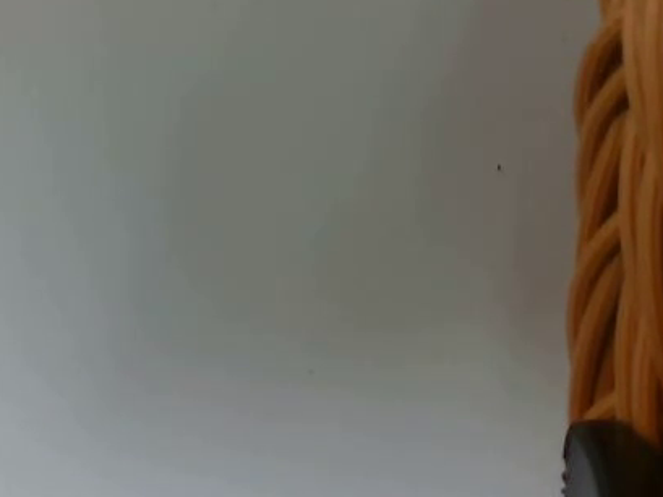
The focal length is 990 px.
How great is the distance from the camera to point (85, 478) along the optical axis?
20.4cm

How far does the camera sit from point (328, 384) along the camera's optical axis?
0.227 m

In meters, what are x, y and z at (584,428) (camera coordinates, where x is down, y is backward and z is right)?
(0.025, -0.140, 0.035)

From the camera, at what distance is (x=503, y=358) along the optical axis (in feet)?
0.816

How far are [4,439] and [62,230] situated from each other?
0.140ft

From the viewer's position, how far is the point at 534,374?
25.3 centimetres

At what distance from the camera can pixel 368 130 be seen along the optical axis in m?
0.223

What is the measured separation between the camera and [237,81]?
0.208 metres

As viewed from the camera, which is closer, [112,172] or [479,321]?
[112,172]

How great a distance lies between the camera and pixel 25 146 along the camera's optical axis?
190mm

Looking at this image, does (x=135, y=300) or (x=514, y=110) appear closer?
(x=135, y=300)

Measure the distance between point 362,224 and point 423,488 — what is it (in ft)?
0.220

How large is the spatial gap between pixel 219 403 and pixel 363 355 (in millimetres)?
36

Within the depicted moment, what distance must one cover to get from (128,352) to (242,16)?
2.91 inches

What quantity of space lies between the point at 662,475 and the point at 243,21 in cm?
12.4

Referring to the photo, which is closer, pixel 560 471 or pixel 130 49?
pixel 130 49

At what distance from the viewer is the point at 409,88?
227 millimetres

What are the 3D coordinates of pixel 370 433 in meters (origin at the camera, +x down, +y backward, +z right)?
(0.043, -0.234, 0.009)

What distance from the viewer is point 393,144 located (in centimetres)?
22.7

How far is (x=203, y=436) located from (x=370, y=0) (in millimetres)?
102

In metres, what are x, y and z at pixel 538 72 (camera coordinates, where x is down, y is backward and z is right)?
(-0.043, -0.242, 0.050)
